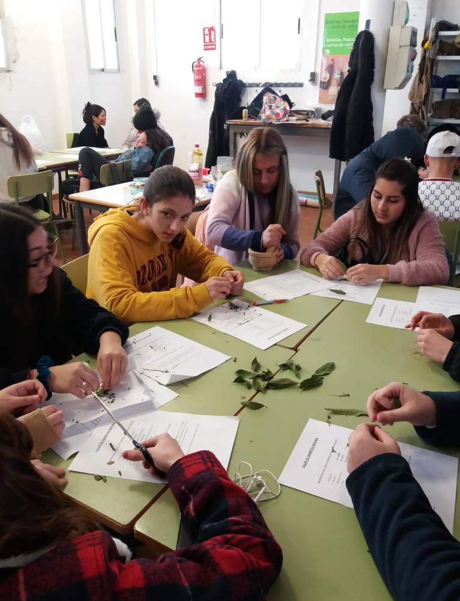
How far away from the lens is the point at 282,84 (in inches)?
259

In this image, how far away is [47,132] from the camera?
6715 mm

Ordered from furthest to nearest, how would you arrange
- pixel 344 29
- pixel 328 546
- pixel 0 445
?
pixel 344 29 > pixel 328 546 > pixel 0 445

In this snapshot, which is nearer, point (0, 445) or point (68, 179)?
point (0, 445)

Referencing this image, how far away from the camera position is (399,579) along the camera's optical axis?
699 millimetres

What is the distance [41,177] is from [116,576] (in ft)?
12.5

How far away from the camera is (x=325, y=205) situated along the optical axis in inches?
172

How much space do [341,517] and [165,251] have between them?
1382mm

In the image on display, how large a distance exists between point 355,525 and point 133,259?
129cm

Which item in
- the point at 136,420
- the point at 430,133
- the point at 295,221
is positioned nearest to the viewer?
the point at 136,420

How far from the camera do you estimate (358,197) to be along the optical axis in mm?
3037

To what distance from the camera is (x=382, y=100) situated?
4449 millimetres

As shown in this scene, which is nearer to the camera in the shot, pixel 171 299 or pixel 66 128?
pixel 171 299

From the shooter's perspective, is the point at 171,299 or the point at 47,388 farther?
the point at 171,299

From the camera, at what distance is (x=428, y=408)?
1.01 meters

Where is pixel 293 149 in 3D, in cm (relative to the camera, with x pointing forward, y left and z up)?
(681, -91, 216)

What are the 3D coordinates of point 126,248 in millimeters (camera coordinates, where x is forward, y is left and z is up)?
(1791, 389, 196)

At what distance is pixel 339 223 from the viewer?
228cm

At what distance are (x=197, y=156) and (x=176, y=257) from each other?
2.21m

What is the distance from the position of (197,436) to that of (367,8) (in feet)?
14.1

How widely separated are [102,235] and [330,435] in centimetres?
110

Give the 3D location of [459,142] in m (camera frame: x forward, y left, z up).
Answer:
(2.93, -1.41, 0.97)

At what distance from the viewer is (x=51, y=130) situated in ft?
22.3
